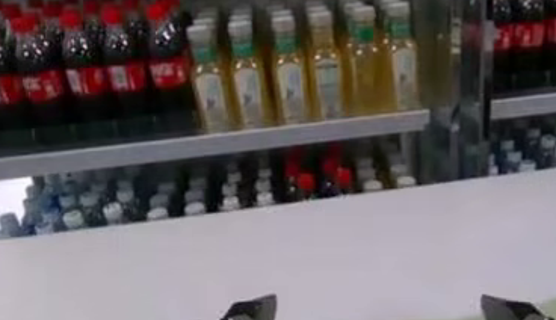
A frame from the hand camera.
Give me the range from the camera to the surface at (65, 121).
The surface at (65, 121) sits about 958 millimetres away.
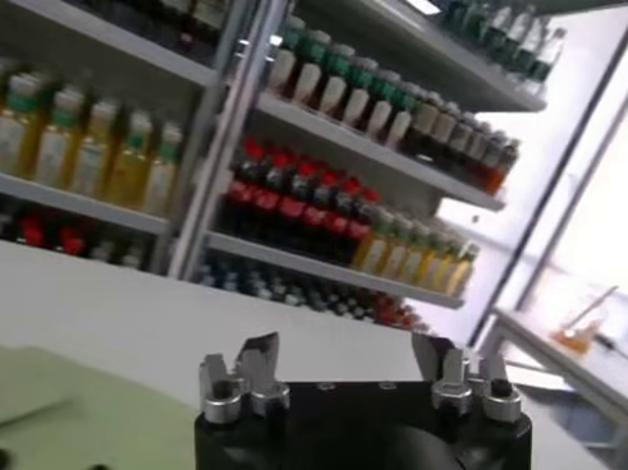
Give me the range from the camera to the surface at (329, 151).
The surface at (329, 151) sits about 1456 millimetres away.
